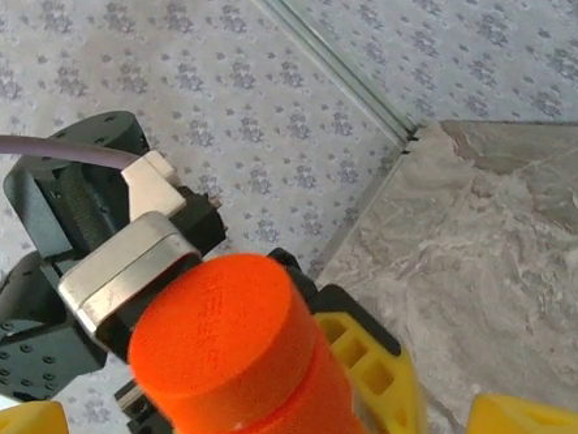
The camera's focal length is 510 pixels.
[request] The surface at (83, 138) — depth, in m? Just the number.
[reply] 0.240
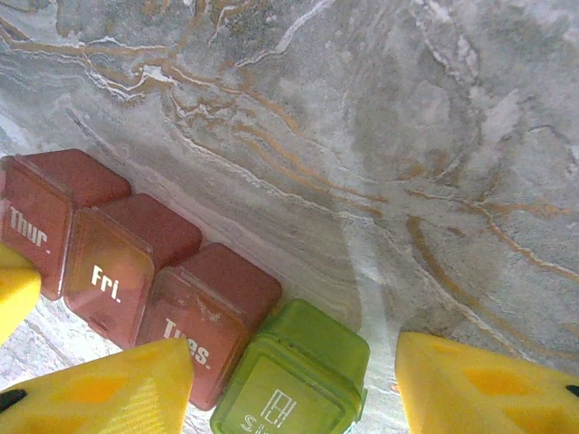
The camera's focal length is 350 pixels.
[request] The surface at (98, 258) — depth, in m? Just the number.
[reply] 0.095
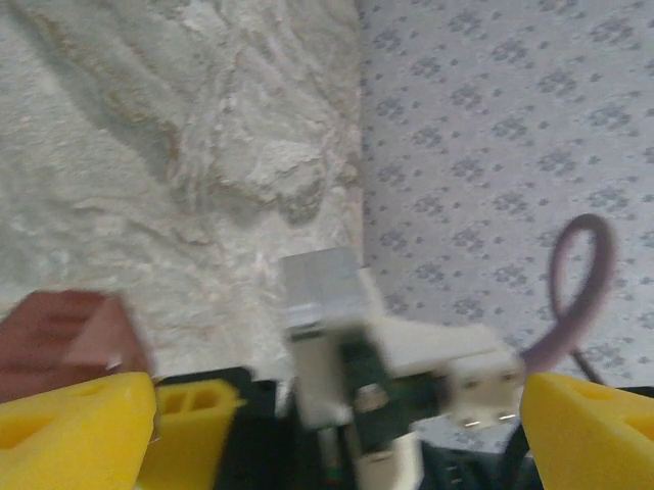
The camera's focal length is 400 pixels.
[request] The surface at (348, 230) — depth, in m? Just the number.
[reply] 0.629
